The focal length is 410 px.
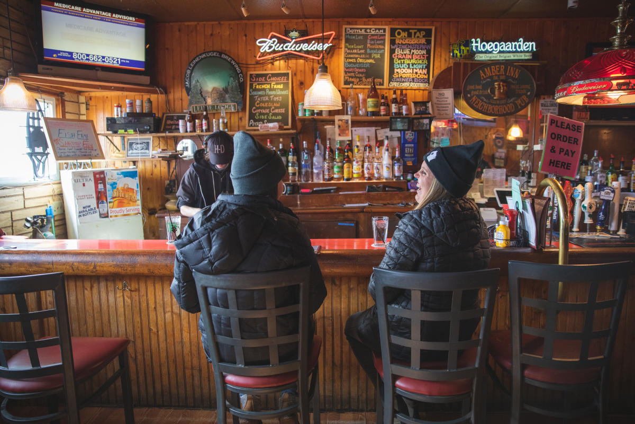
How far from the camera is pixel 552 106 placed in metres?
4.75

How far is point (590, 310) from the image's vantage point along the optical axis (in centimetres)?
136

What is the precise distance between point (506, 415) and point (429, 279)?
1477mm

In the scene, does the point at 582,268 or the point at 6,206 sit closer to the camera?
the point at 582,268

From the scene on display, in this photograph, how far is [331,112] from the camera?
188 inches

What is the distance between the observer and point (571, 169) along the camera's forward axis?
7.41 feet

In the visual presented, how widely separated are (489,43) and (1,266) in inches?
194

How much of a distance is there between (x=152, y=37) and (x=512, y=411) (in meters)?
5.09

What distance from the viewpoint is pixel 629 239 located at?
2.23m

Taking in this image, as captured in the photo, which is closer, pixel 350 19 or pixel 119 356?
pixel 119 356

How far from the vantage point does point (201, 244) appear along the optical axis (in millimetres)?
1385

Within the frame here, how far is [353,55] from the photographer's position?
15.8ft

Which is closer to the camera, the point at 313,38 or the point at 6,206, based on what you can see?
the point at 6,206

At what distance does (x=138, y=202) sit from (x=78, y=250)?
2659 mm

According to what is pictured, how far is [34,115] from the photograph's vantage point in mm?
4098

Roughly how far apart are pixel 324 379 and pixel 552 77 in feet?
14.7

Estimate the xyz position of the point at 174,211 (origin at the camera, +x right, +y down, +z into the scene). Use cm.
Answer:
(-162, -1, 462)

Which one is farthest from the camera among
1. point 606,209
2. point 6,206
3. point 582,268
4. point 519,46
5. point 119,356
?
point 519,46

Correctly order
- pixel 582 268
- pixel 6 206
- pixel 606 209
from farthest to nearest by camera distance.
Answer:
1. pixel 6 206
2. pixel 606 209
3. pixel 582 268

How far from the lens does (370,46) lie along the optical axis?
4.81 metres

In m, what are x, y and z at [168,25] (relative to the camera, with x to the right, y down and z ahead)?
(-1.78, -2.22, 4.86)

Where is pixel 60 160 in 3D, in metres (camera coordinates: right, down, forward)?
(-2.48, -0.50, 3.93)

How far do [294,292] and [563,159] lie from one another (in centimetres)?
173
